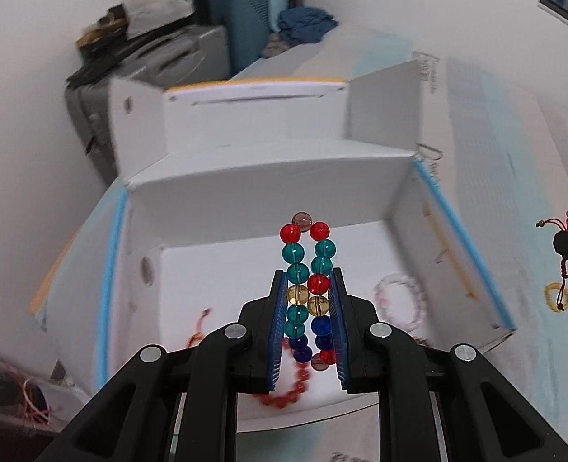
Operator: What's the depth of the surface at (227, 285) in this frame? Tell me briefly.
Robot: Somewhere near 32.5 cm.
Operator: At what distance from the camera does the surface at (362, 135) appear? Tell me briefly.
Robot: Approximately 44.3 cm.
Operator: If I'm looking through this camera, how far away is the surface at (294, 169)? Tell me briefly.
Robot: Estimated at 28.6 cm.
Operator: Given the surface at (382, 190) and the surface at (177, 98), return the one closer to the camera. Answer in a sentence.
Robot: The surface at (382, 190) is closest.
